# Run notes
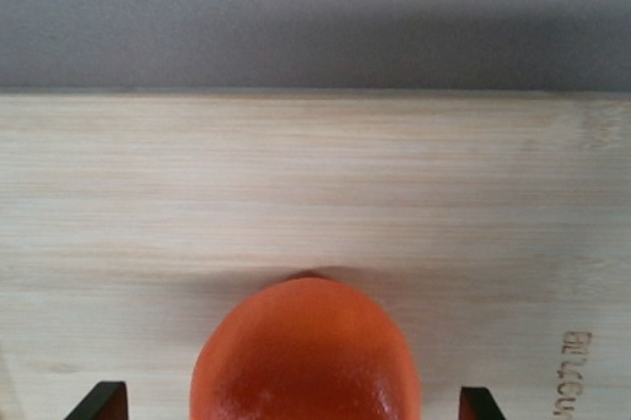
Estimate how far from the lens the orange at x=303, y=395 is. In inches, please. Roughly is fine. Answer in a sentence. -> The camera is separated from the orange at x=303, y=395 by 6 inches.
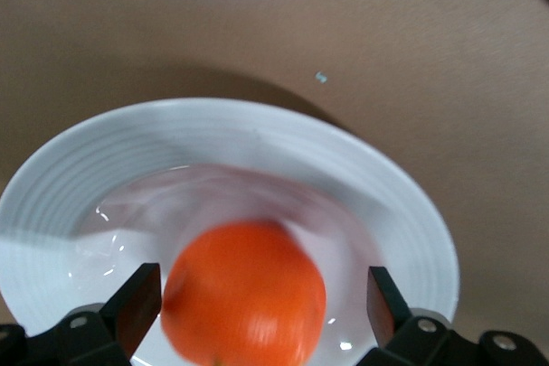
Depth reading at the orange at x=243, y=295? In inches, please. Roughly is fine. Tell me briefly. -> The scene depth at the orange at x=243, y=295 is 5 inches.
